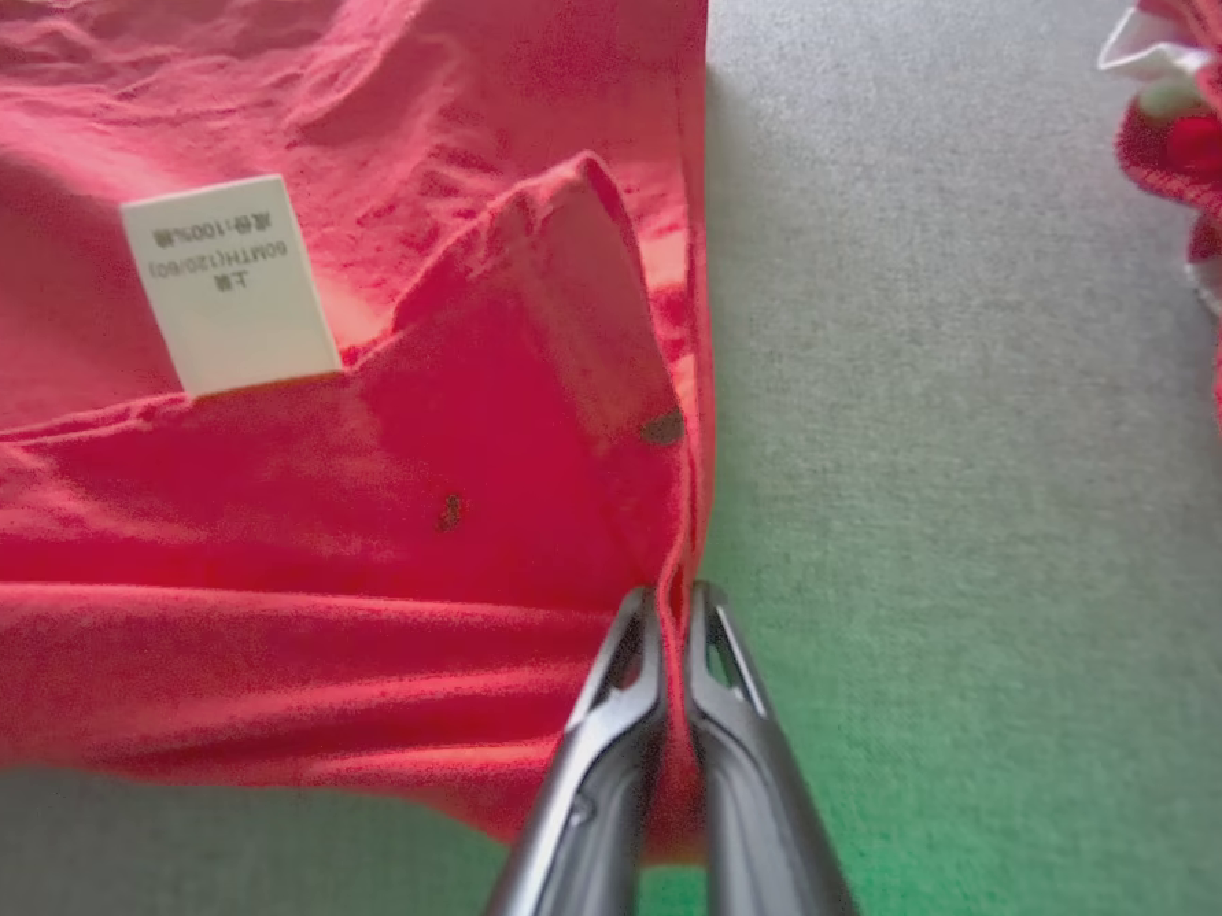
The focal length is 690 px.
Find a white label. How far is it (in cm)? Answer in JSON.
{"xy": [269, 302], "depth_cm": 12.5}
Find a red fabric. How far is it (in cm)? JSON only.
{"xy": [274, 583], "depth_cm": 12.6}
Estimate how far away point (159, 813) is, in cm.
12.3
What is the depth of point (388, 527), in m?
0.13
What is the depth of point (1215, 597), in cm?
13.1
